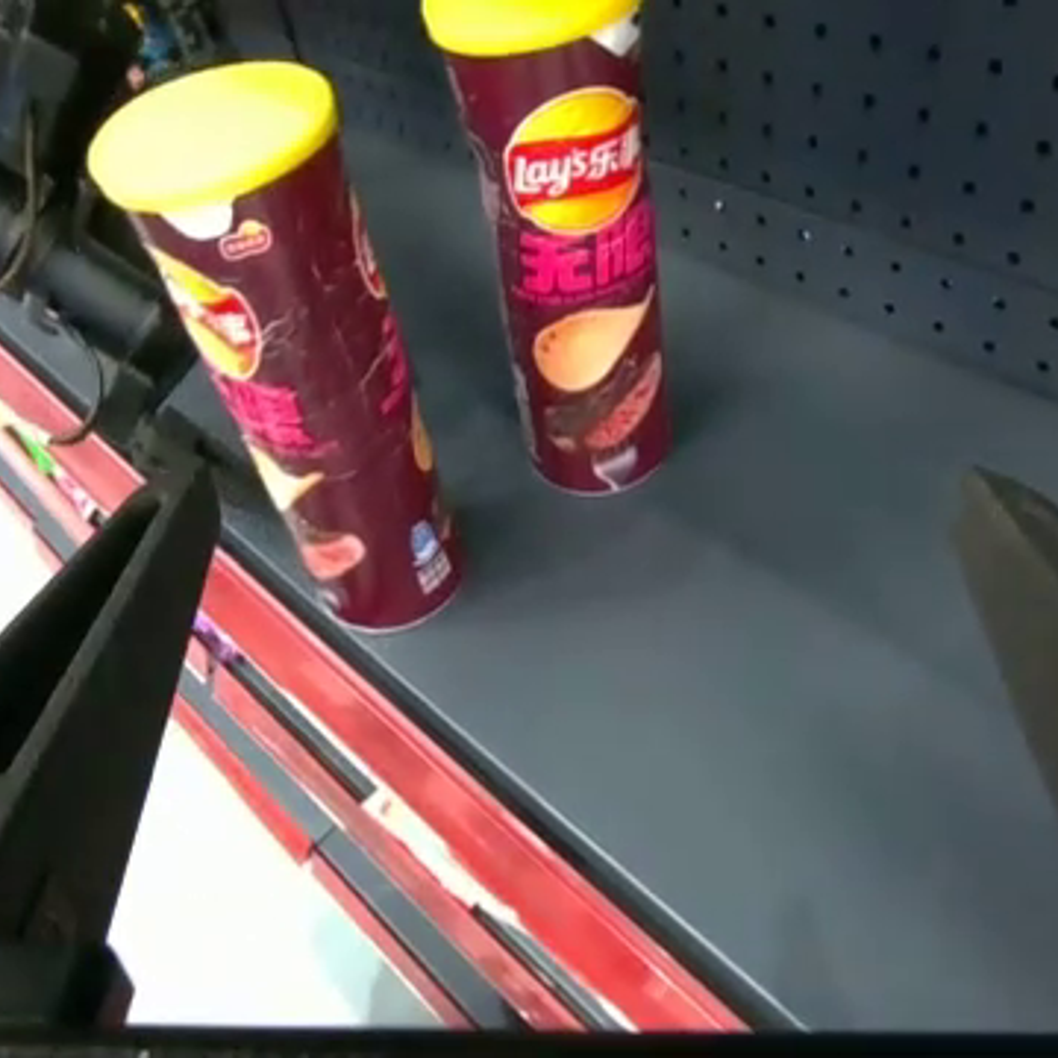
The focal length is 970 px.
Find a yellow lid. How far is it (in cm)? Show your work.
Position in the image: (224, 127)
Opposite edges: (88, 168), (333, 106)
Apparent span = sqrt((333 - 88)**2 + (168 - 106)**2) = 253 px
True span ~ 6.5 cm
Depth = focal length * true span / apparent span = 970 * 6.5 / 253 = 24.9 cm
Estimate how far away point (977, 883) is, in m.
0.296
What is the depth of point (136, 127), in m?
0.256
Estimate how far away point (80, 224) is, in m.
0.384
